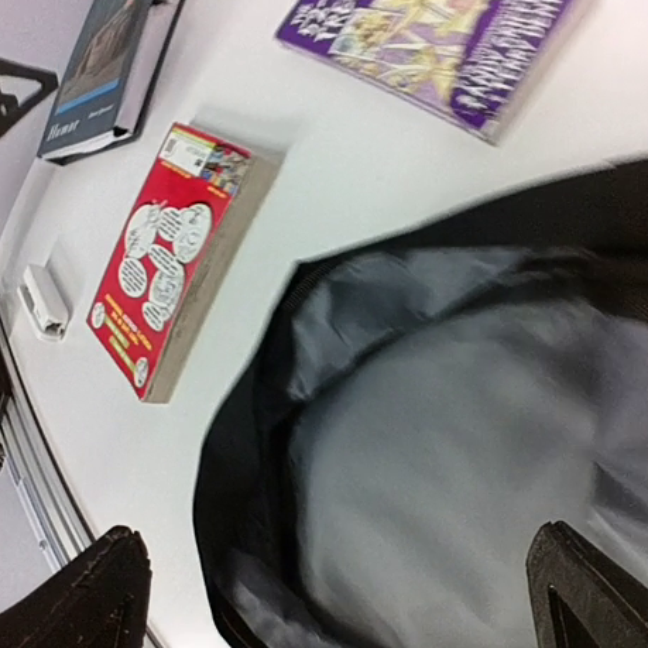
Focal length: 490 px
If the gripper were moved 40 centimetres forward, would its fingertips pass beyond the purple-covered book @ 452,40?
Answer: yes
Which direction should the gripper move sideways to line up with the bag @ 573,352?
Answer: right
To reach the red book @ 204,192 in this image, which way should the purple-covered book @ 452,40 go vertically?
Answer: down
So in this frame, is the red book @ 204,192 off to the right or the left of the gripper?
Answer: left
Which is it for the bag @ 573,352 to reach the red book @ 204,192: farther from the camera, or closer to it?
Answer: farther
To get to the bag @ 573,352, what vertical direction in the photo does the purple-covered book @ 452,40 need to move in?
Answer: down
